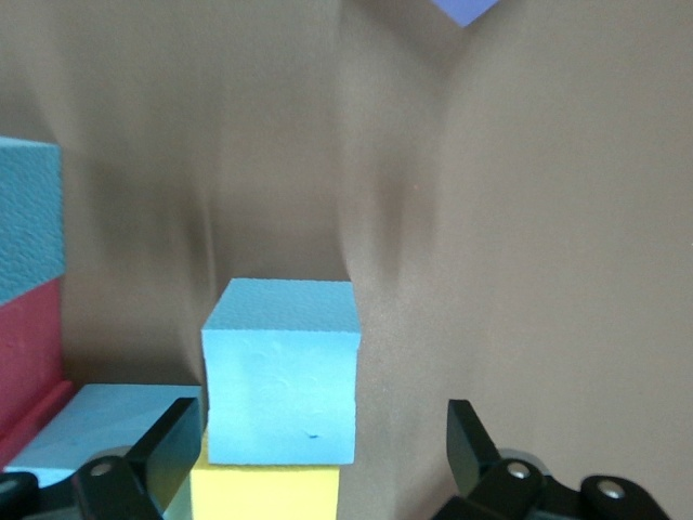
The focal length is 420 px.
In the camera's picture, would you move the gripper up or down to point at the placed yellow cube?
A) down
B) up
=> A) down
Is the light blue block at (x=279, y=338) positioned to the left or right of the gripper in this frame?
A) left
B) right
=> A) left
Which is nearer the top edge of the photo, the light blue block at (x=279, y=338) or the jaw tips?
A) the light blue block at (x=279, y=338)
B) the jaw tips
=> A) the light blue block at (x=279, y=338)
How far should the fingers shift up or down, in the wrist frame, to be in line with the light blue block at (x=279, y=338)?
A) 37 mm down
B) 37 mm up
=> B) 37 mm up
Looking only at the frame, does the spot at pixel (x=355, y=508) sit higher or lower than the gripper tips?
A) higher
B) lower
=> B) lower
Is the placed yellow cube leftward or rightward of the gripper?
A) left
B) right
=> A) left
